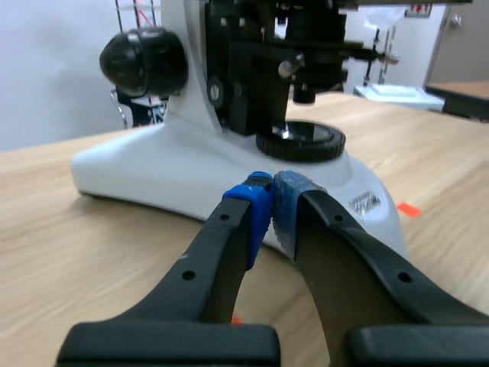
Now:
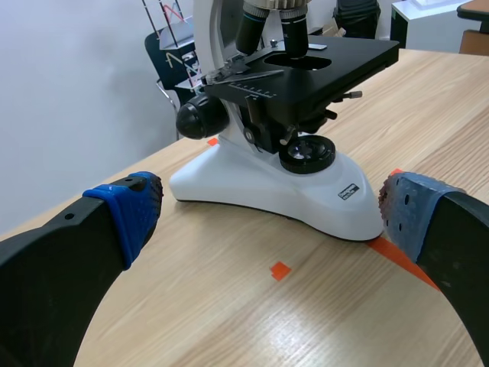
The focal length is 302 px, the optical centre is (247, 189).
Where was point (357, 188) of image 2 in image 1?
[377, 201]
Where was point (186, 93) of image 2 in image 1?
[142, 111]
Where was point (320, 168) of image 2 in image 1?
[321, 159]
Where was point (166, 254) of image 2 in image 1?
[21, 272]
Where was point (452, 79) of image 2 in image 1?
[441, 131]
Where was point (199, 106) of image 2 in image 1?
[144, 37]
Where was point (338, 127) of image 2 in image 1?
hidden
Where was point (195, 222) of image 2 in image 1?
[97, 229]
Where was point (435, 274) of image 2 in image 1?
on the gripper
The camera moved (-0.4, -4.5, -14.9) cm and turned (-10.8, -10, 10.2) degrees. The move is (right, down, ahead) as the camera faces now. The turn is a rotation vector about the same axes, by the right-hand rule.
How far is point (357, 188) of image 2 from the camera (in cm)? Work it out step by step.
Match in image 1: (377, 201)
Lens distortion: small
Without the rotation = (377, 201) rotated by (10.8, 10, -10.2) degrees = (443, 111)
Disparity in x = 443 - 357 = 86 px
Pixels from centre = 443 - 247 = 196 px
Depth = (focal length * move right - pixels from centre * move ahead) / disparity = (302 * (-0.4) - 196 * (-14.9)) / 86 = (-120.8 - (-2920.4)) / 86 = 2799.6 / 86 = 32.6 cm
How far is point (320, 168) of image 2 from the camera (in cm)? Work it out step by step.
Match in image 1: (321, 159)
Lens distortion: small
Without the rotation = (321, 159) rotated by (10.8, 10, -10.2) degrees = (372, 77)
Disparity in y = 77 - 168 = -91 px
Pixels from centre = 77 - 189 = -112 px
Depth = (focal length * move down - pixels from centre * move ahead) / disparity = (302 * (-4.5) - (-112) * (-14.9)) / (-91) = (-1359 - 1668.8) / (-91) = -3027.8 / (-91) = 33.3 cm
